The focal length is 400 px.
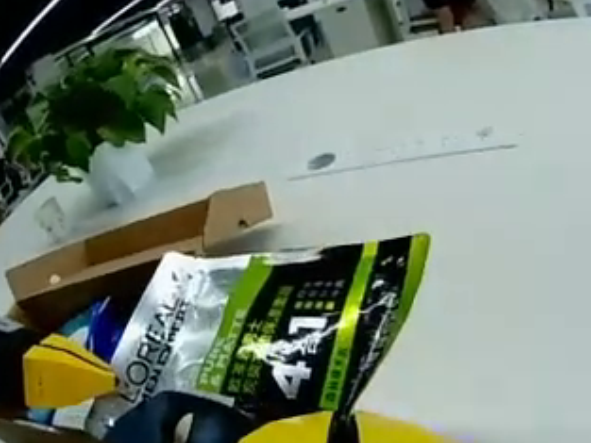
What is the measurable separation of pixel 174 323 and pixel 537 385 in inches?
8.18

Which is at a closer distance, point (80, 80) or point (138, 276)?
point (138, 276)

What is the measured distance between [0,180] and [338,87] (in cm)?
556.4

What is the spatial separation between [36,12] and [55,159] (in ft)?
18.00

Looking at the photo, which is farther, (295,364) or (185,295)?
(185,295)

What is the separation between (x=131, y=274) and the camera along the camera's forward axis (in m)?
0.32

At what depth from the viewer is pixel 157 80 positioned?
2.283ft

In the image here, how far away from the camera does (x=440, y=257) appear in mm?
307

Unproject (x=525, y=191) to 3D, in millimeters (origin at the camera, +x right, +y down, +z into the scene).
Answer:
(211, -29, 323)

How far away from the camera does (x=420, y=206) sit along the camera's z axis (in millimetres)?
372

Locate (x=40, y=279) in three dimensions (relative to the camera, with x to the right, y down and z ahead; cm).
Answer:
(-33.0, 7.3, 43.5)

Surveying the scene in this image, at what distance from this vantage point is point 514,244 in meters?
0.28

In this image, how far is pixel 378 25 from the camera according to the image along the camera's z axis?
286.9cm

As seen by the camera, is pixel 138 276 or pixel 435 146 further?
pixel 435 146

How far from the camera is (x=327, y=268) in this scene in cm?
16.5

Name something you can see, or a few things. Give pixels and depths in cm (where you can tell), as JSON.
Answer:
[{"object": "pouch", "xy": [282, 332], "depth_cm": 15.3}, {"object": "box", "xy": [125, 251]}, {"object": "potted plant", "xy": [89, 115], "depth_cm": 63.6}]

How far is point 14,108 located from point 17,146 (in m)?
5.79

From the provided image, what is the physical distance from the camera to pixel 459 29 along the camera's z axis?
94.64 inches
